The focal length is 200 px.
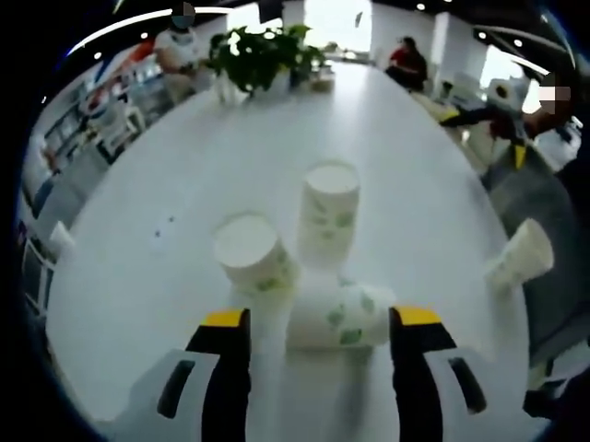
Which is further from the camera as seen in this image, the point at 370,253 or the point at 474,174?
the point at 474,174

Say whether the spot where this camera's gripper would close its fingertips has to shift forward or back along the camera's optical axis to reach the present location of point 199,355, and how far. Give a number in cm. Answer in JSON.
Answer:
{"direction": "back", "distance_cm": 6.9}

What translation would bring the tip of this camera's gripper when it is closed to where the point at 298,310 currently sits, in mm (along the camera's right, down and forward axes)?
(-10, 9, 5)

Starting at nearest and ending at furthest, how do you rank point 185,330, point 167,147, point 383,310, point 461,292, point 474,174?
point 383,310, point 185,330, point 461,292, point 474,174, point 167,147

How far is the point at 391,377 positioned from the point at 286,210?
24.2 centimetres

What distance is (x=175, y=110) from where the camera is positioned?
0.66 metres

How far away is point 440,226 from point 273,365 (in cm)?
28.2

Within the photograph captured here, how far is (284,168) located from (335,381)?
31.1 cm

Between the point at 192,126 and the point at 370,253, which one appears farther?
the point at 192,126

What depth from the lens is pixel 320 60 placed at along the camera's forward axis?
1.716ft

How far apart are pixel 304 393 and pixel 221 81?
0.80 meters

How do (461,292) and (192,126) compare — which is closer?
(461,292)

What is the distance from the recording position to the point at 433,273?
8.25 inches

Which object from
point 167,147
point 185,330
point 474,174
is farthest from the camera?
point 167,147

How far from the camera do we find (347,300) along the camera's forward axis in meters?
0.14

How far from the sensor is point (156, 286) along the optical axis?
0.19 meters

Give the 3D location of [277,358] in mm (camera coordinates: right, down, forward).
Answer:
(-38, 129, 157)

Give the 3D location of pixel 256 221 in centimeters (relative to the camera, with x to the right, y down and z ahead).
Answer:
(-4.8, -0.4, 15.2)

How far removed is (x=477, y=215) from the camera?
0.27m

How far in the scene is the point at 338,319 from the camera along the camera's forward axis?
5.08 inches

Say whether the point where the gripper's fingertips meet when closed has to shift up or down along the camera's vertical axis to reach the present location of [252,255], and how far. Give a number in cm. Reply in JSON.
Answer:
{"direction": "up", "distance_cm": 3.0}

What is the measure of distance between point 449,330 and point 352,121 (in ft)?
1.59

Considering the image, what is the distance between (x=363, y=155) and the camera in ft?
1.15

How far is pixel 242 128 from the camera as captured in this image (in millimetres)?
428

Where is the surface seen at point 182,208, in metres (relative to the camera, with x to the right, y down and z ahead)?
(-0.224, -0.030, 0.269)

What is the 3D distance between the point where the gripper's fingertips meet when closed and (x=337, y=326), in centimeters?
2.9

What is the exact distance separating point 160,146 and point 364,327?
2.205 feet
